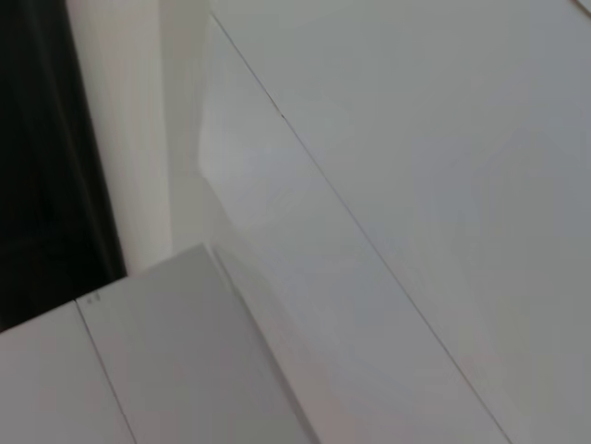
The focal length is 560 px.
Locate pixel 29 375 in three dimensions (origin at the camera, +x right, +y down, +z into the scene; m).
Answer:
(-0.609, 0.336, 1.261)

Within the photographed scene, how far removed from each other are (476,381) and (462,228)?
0.610 feet

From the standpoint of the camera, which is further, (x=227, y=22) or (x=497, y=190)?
(x=227, y=22)

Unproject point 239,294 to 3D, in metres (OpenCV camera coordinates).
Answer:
(-0.150, 0.169, 1.347)

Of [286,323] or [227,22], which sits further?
[286,323]

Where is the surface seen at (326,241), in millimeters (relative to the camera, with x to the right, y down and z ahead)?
(33, 23, 752)

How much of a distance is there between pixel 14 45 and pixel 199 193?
1.471 m

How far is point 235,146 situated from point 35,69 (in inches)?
69.60

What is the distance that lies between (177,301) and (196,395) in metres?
0.224

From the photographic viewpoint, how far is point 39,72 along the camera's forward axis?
2.290m

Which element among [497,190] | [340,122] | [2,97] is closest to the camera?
[497,190]

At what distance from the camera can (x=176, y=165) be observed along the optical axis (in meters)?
1.281

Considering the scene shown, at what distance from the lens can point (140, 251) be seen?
2.188m

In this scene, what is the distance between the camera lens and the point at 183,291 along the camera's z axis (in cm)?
136.0

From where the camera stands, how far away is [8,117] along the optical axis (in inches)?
98.30

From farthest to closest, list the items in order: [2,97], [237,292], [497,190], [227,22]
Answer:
[2,97], [237,292], [227,22], [497,190]

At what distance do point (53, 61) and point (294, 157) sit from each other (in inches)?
73.41

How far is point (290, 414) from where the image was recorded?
1286 millimetres

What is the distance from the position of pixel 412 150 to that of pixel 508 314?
17.3 cm

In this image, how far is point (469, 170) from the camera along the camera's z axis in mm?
474

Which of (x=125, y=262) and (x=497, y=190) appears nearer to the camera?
(x=497, y=190)

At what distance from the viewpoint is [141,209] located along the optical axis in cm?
185.1

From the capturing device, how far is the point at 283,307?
105.8 centimetres
